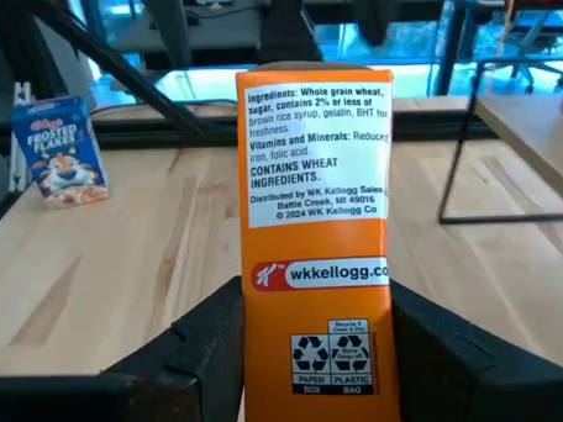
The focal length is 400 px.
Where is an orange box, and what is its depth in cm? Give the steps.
Position in the image: (312, 112)
Endpoints: (242, 258), (386, 255)
Apparent span = √((386 − 242)² + (258 − 255)²) = 144 px
Physical span ≈ 3.2 cm
Depth = focal length × physical span / apparent span = 400 × 3.2 / 144 = 8.9 cm
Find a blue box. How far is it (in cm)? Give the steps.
Position in the image: (52, 124)
Endpoints: (44, 100), (74, 203)
Apparent span = √((74 − 44)² + (203 − 100)²) = 107 px
Physical span ≈ 12.5 cm
Depth = focal length × physical span / apparent span = 400 × 12.5 / 107 = 46.7 cm
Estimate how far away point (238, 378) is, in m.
0.088
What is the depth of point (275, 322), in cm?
8.8
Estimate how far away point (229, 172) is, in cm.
56.1
